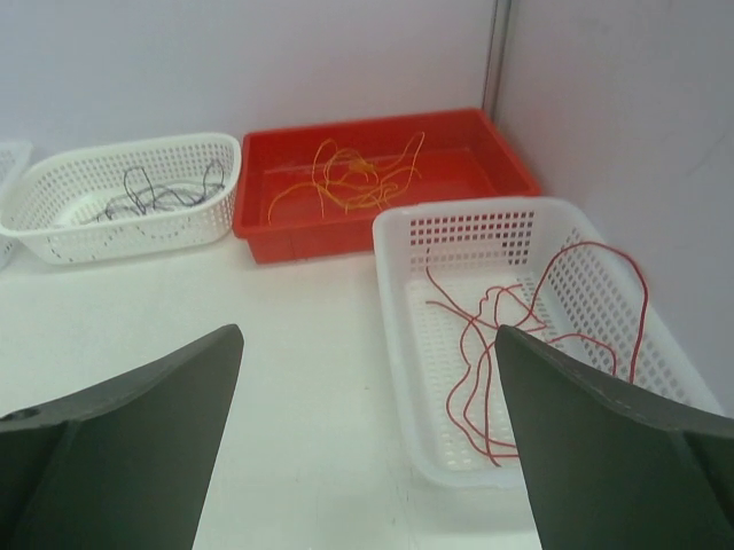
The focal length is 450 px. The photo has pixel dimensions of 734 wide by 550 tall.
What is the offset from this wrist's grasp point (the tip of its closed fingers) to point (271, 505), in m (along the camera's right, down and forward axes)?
(-0.091, 0.198, 0.276)

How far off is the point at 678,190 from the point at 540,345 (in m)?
0.374

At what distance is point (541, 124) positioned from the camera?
25.60 inches

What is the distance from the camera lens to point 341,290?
617 millimetres

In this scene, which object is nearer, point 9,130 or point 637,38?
point 637,38

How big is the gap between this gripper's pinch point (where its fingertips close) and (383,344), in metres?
0.405

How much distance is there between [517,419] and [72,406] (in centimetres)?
10.8

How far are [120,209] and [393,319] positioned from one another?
23.32 inches

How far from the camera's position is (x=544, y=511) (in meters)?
0.109

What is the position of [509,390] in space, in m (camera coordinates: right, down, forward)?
(0.042, 0.033, 0.133)

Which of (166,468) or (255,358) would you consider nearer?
(166,468)

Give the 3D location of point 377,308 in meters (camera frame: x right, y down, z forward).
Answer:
(0.013, 0.037, 0.591)

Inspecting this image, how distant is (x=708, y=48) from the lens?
350 millimetres

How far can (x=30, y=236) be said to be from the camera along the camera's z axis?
61.3 cm

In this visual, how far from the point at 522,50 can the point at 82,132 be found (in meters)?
0.759

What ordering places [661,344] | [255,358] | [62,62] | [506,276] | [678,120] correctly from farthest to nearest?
[62,62], [506,276], [255,358], [661,344], [678,120]

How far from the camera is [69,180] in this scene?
0.784m

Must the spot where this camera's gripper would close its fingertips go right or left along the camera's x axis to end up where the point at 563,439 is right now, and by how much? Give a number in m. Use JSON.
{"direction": "right", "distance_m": 0.044}

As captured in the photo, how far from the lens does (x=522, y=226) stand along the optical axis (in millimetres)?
588

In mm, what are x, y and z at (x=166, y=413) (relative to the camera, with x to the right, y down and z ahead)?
(-44, 29, 97)

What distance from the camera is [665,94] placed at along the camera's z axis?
399mm

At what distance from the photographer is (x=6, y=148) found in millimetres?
770

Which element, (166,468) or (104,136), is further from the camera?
(104,136)

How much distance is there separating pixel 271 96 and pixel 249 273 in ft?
1.105

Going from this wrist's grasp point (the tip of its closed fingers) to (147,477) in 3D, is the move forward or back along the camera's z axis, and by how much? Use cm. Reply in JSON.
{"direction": "back", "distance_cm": 6.1}

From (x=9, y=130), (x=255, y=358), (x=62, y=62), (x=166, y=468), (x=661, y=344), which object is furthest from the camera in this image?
(x=9, y=130)

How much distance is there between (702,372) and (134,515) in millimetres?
443
